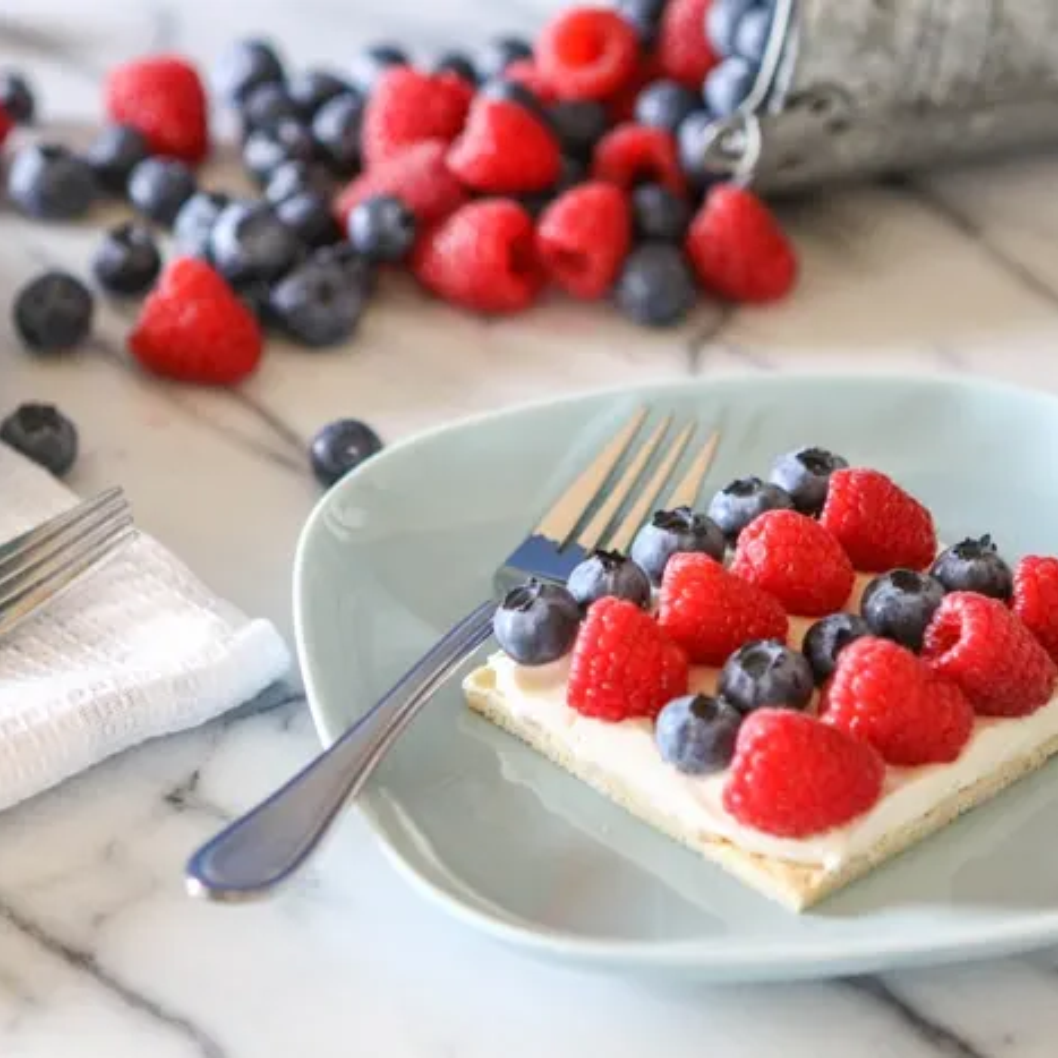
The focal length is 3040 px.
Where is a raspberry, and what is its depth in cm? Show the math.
Position in the image: (800, 775)
Opposite edges: (730, 771), (882, 780)
Size in pixels = √((882 − 730)² + (780 − 771)²) = 152 px
Real size ≈ 2.0 cm
Distance from the camera = focal length × real size / size in pixels = 3040 × 2.0 / 152 = 40.0 cm
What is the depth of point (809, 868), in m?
0.399
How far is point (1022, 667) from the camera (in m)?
0.415
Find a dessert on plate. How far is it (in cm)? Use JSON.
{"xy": [805, 673], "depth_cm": 41.2}
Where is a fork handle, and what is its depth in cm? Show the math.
Position in the image: (325, 782)
Opposite edges: (209, 898), (495, 603)
Size in pixels = √((495 − 209)² + (898 − 603)²) = 411 px
Real size ≈ 5.3 cm
Distance from the camera = focal length × real size / size in pixels = 3040 × 5.3 / 411 = 39.2 cm
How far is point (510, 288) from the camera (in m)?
0.551
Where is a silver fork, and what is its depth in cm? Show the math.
Position in the image: (374, 730)
Opposite edges: (193, 893), (687, 422)
Size in pixels = √((687 − 193)² + (893 − 422)²) = 683 px
Real size ≈ 9.4 cm
Distance from the camera = focal length × real size / size in pixels = 3040 × 9.4 / 683 = 41.8 cm
